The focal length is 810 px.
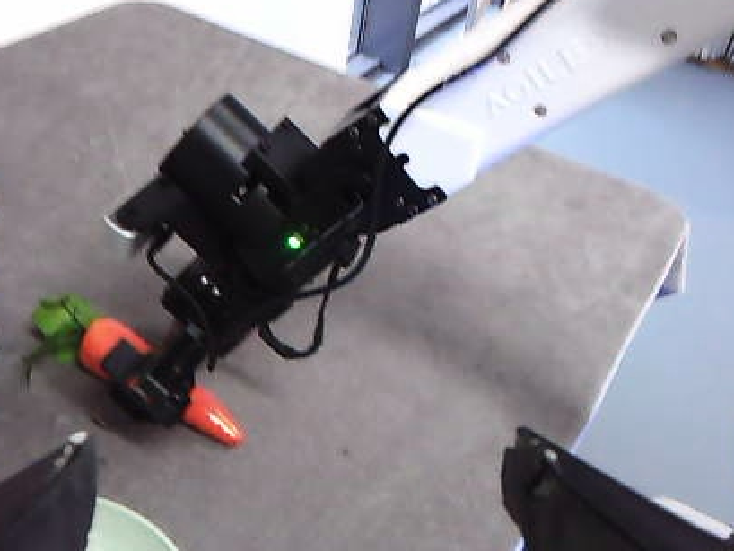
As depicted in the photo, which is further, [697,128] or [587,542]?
[697,128]

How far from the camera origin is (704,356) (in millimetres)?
1796

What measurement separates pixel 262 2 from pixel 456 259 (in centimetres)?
84.9

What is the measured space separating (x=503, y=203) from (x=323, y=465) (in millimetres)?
388

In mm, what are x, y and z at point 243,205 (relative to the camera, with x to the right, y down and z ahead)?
(-70, -40, 457)

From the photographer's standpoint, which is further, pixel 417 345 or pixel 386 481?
pixel 417 345

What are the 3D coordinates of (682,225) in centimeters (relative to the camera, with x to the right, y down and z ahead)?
(31.7, -5.0, 85.6)

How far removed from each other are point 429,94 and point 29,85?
0.64m

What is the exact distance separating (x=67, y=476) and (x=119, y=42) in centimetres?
99.6

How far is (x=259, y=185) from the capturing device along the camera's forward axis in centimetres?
45.6

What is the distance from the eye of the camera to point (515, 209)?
2.743 ft

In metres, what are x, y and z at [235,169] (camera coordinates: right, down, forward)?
(-0.073, -0.059, 0.448)

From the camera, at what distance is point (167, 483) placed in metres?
0.53

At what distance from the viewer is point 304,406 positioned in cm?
59.5

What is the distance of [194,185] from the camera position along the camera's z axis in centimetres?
46.0

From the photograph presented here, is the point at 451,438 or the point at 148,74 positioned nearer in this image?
the point at 451,438

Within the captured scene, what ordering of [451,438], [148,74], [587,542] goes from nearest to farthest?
1. [587,542]
2. [451,438]
3. [148,74]

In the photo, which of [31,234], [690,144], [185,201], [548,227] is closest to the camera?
[185,201]

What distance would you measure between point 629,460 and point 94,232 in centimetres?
115.4

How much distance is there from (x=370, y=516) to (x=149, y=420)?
16.3cm

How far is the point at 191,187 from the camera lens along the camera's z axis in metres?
0.46

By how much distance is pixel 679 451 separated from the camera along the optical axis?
1.57 meters

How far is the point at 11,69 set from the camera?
0.92 metres
